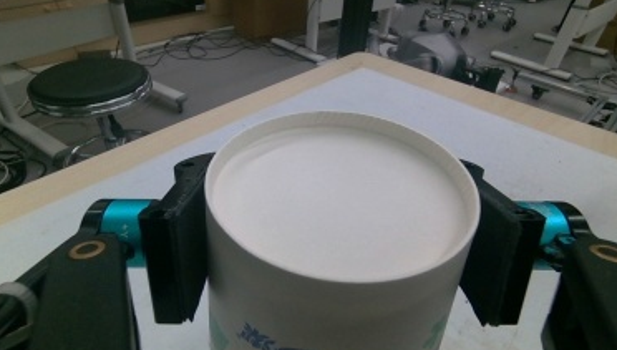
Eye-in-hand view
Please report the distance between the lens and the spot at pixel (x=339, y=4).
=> It's roughly 6.9 ft from the lens.
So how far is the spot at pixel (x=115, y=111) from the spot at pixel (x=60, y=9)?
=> Roughly 3.0 ft.
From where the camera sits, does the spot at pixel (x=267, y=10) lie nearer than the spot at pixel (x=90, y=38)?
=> No
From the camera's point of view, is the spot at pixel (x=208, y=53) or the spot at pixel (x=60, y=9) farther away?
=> the spot at pixel (x=208, y=53)
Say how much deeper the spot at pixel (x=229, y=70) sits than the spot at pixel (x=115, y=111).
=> 3.9 ft behind.
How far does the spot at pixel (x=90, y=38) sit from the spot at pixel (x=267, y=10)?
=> They're about 3.9 ft apart.
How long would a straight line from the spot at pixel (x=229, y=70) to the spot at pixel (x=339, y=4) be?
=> The distance is about 2.5 ft.
